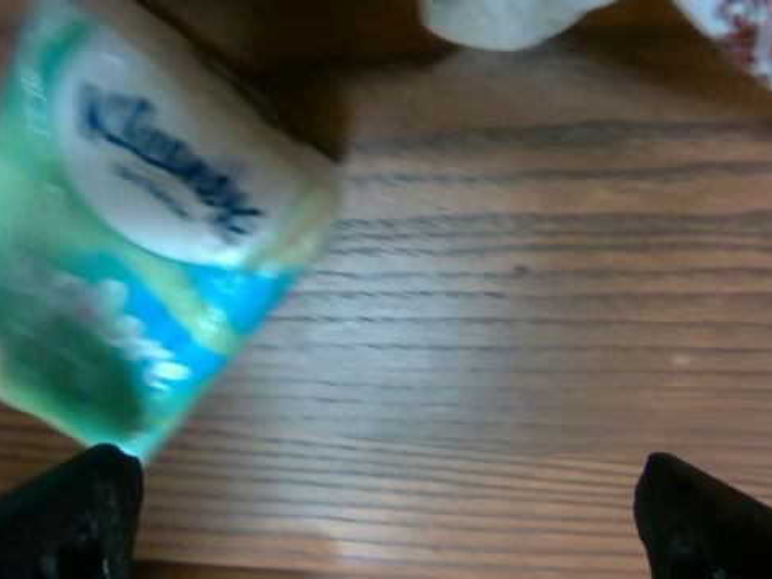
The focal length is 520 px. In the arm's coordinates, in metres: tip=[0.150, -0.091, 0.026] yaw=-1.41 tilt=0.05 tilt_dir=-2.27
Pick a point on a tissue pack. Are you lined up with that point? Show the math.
Tissue pack: at (108, 225)
Spot straight below the gripper: (374, 348)
Gap right in the picture ≈ -0.042 m
Gap up in the picture ≈ 0.044 m
Picture right, in the arm's axes = (cos(yaw), sin(yaw)) = (cos(-1.41), sin(-1.41)) = (0.160, -0.987)
Picture up, in the arm's axes = (-sin(yaw), cos(yaw)) = (0.987, 0.160)
Move = gap right × picture right + gap up × picture up = -0.042 × (0.160, -0.987) + 0.044 × (0.987, 0.160) = (0.037, 0.048) m
New position = tip + move = (0.150, -0.091) + (0.037, 0.048) = (0.187, -0.043) m
Length of the move = √(0.037² + 0.048²) = 0.061 m
Lined up (within 0.02 m)? 0.061 ≥ 0.02, so no
